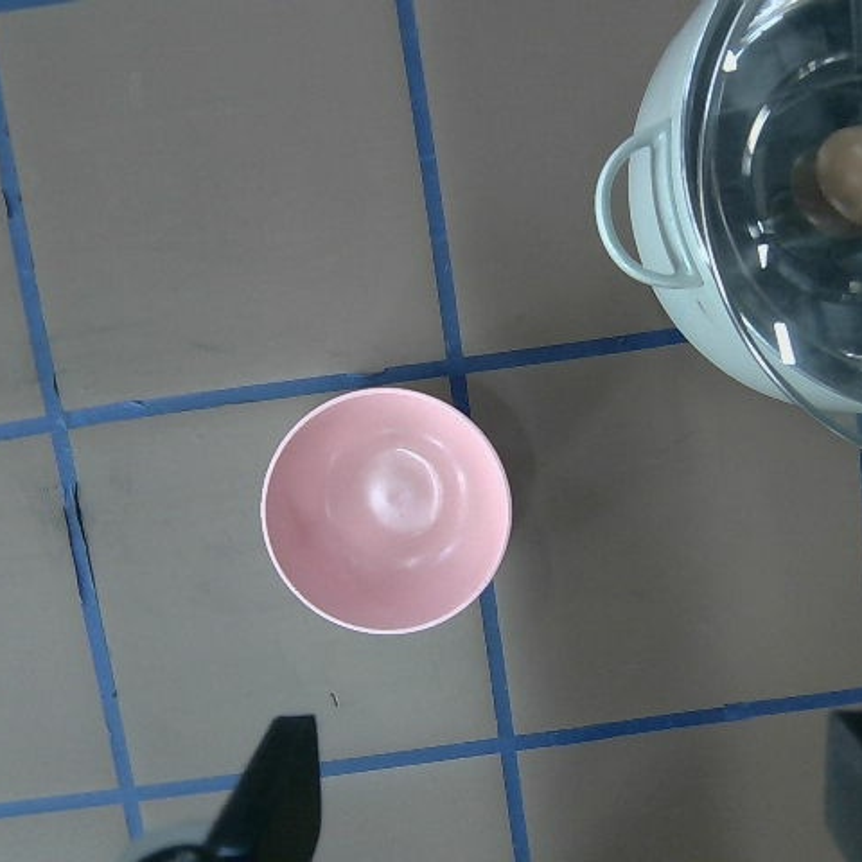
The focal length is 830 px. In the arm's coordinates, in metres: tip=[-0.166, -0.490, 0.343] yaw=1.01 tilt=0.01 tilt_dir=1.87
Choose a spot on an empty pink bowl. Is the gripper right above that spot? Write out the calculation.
Empty pink bowl: at (387, 512)
Spot straight below the gripper: (520, 472)
Offset right in the image ≈ -0.080 m
Offset up in the image ≈ -0.022 m
Image right, in the arm's axes = (cos(yaw), sin(yaw)) = (cos(1.01), sin(1.01)) = (0.532, 0.847)
Image up, in the arm's axes = (-sin(yaw), cos(yaw)) = (-0.847, 0.532)
Move = offset right × image right + offset up × image up = -0.080 × (0.532, 0.847) + (-0.022) × (-0.847, 0.532) = (-0.024, -0.079) m
New position = tip + move = (-0.166, -0.490) + (-0.024, -0.079) = (-0.190, -0.569) m
Distance to move = √((-0.024)² + (-0.079)²) = 0.083 m
Lined up (within 0.02 m)? 0.083 ≥ 0.02, so no
